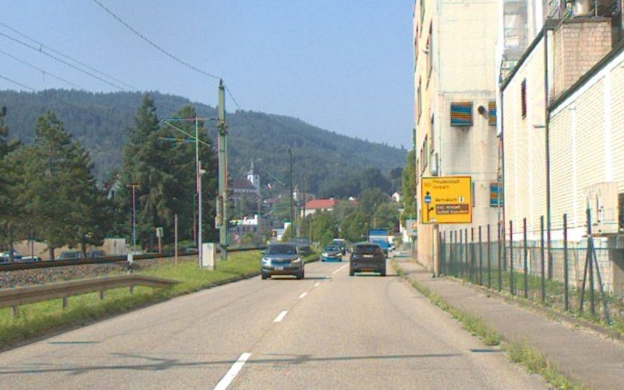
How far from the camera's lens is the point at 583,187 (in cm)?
3118

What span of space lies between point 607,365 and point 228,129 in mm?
58311

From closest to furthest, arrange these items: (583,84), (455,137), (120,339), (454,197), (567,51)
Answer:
(120,339) → (583,84) → (567,51) → (454,197) → (455,137)

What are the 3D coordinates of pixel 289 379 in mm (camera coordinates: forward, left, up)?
(15116, 259, -2036)

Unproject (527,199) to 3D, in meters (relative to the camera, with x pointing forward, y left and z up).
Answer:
(44.06, -7.31, -0.17)

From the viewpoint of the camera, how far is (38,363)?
1723 cm

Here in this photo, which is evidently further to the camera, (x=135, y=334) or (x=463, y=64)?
(x=463, y=64)

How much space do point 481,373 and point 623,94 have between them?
1160 centimetres

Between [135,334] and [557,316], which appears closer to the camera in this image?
[135,334]

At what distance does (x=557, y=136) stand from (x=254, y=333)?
16.0m

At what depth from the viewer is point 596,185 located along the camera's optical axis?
26.5 metres

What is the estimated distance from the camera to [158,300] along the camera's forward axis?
114 ft

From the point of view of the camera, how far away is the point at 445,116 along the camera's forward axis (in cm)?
6314

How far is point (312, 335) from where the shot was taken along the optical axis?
2235 centimetres

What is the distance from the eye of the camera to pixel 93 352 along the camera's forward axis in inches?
752

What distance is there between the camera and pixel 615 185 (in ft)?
82.9

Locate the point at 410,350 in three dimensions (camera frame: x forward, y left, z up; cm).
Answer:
(1898, -143, -217)

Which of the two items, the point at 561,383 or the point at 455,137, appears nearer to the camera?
the point at 561,383

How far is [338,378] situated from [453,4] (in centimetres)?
4965

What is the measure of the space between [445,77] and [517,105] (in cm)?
1584

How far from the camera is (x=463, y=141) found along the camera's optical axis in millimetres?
63039

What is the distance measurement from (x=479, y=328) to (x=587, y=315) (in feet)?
7.12

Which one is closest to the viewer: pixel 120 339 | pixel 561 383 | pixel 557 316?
pixel 561 383
